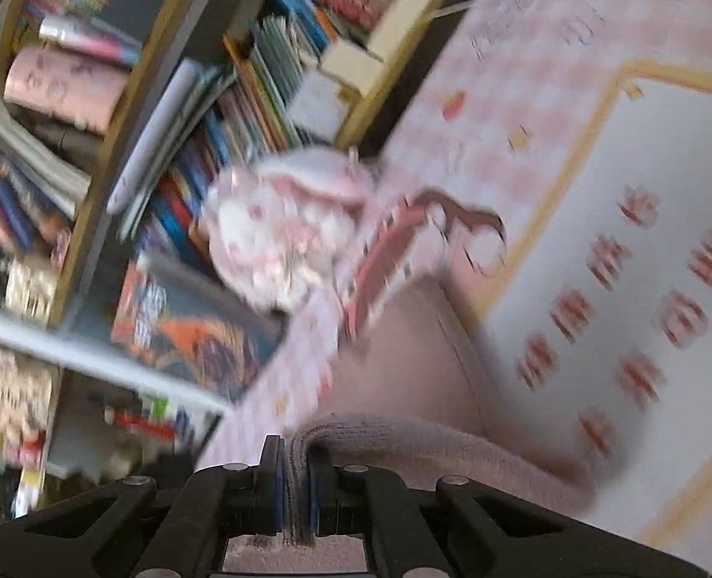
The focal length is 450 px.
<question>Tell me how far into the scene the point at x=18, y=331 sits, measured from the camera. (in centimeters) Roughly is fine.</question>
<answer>56 centimeters</answer>
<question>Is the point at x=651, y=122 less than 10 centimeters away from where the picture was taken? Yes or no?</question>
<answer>no</answer>
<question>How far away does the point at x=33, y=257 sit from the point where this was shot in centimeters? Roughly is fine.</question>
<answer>57 centimeters</answer>
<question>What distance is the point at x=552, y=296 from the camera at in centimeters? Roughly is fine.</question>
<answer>26 centimeters</answer>
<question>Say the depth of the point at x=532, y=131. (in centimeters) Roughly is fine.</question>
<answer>33 centimeters</answer>
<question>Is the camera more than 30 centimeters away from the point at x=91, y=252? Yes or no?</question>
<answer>yes</answer>
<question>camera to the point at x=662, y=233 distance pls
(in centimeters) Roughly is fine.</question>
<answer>20 centimeters</answer>
